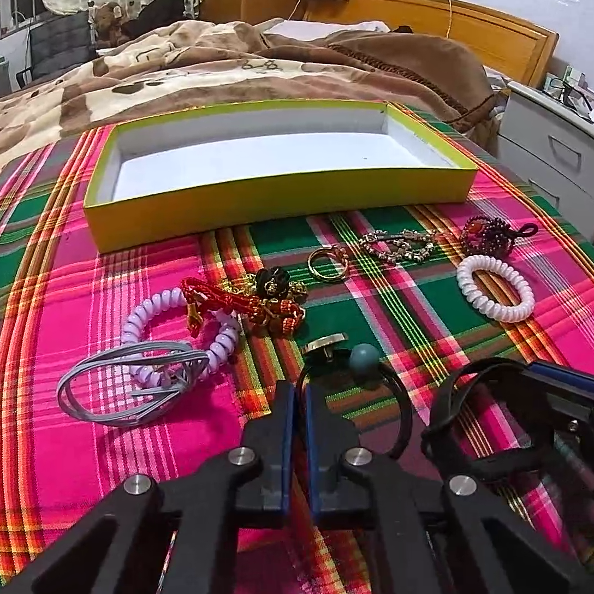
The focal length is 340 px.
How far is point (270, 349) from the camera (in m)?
0.14
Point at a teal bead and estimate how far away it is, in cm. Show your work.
Position in the image: (364, 358)
Endpoints: (361, 378), (367, 344)
Apparent size = sqrt((367 - 361)^2 + (378 - 344)^2) = 35 px
True size ≈ 1.5 cm
Depth = focal length * true size / apparent size = 340 * 1.5 / 35 = 14.6 cm
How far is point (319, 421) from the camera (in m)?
0.09
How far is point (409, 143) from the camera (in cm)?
29.8
